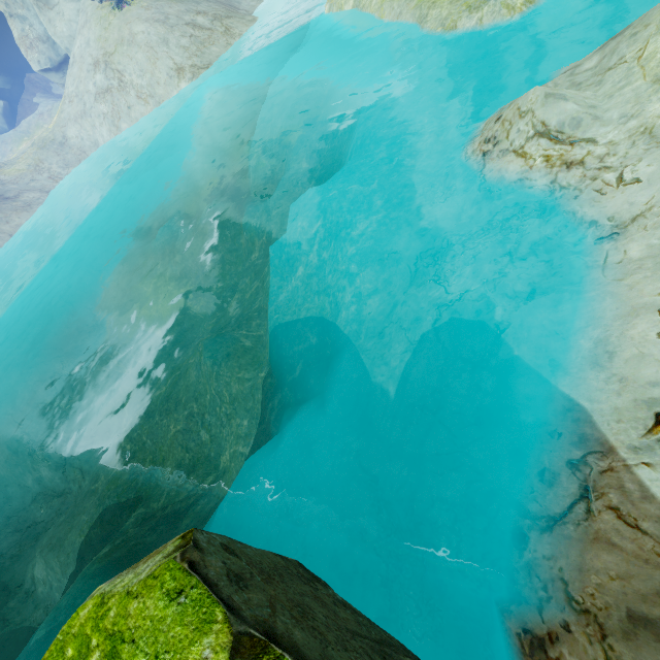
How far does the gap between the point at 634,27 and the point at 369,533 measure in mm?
9877

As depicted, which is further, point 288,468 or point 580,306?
point 288,468

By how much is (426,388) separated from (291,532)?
3439 millimetres

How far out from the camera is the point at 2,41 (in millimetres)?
45500

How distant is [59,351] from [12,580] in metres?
12.1

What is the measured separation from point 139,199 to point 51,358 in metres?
13.6

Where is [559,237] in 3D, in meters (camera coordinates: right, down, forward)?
(3.91, -1.57, 5.63)

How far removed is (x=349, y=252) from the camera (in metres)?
8.36

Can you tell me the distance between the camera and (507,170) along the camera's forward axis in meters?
6.59

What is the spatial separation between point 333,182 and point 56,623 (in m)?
15.1

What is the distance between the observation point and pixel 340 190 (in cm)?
955

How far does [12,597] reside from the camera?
16.0 meters

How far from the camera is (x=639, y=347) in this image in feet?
12.8

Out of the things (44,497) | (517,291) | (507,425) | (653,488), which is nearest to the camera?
(653,488)

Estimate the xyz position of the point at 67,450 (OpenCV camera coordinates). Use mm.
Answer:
(-15608, 7145, 19625)

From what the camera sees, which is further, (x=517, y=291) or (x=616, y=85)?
(x=616, y=85)

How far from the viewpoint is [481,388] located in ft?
16.8

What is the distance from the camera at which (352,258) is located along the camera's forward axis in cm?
821

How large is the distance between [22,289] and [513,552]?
100.0 feet

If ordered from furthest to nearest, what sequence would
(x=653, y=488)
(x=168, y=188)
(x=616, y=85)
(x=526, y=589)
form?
(x=168, y=188) > (x=616, y=85) > (x=526, y=589) > (x=653, y=488)

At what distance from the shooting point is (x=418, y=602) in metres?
4.37

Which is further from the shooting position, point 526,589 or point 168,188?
point 168,188

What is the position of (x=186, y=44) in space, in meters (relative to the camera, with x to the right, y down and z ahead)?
(-12.92, -25.61, 29.64)
